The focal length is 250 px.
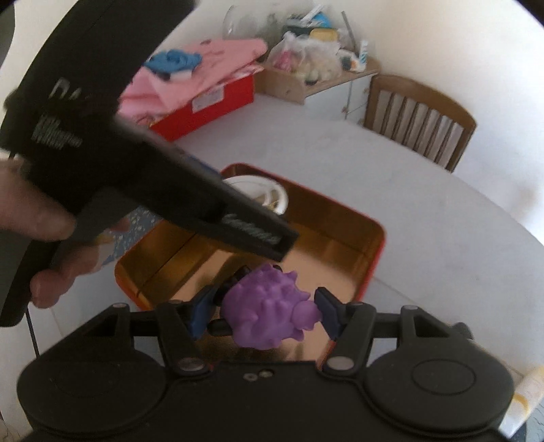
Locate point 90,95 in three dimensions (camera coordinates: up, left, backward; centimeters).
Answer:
(4.3, 5.6, -5.6)

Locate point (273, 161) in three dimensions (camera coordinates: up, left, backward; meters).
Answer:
(0.110, -0.009, -0.383)

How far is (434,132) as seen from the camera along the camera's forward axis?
0.783 meters

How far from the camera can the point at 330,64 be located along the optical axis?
22.64 inches

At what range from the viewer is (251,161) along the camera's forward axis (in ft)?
1.258

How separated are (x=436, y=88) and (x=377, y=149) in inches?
27.35

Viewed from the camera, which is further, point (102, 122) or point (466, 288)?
point (466, 288)

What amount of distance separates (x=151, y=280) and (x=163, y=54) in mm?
383

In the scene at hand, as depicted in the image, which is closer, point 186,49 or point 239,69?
point 239,69

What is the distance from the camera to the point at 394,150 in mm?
415

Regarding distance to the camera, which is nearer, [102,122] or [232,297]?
[102,122]

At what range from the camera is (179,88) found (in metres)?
0.288

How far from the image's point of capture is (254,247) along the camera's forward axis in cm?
11.3

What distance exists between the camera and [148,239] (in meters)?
0.212

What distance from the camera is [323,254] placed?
26.8cm

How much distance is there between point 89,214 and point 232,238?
64mm

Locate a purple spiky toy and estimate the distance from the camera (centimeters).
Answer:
[268,318], 11.1 centimeters

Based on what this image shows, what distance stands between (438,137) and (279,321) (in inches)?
40.67

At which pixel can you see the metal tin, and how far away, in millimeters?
[333, 260], 263 millimeters
